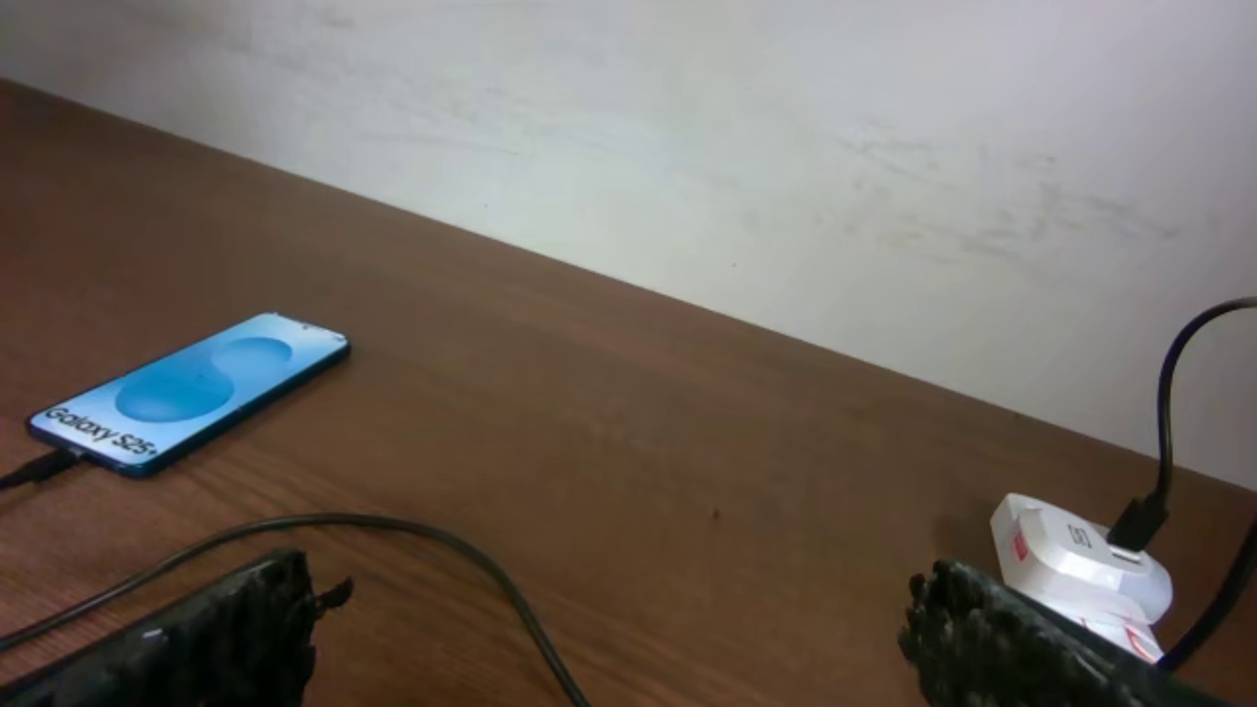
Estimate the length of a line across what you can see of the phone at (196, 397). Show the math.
Actual size ≈ 15.9 cm
Edge pixels: (76, 451), (341, 334)
Size in the image = √((341 - 76)² + (451 - 334)²) = 290 px
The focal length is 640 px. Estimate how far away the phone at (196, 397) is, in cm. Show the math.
Distance from the camera = focal length × actual size / size in the image = 640 × 15.9 / 290 = 35.1 cm
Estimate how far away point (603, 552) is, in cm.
33.2
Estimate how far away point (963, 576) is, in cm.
8.6
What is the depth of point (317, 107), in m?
0.687
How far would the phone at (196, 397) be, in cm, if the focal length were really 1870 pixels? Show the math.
Distance from the camera = focal length × actual size / size in the image = 1870 × 15.9 / 290 = 102.5 cm
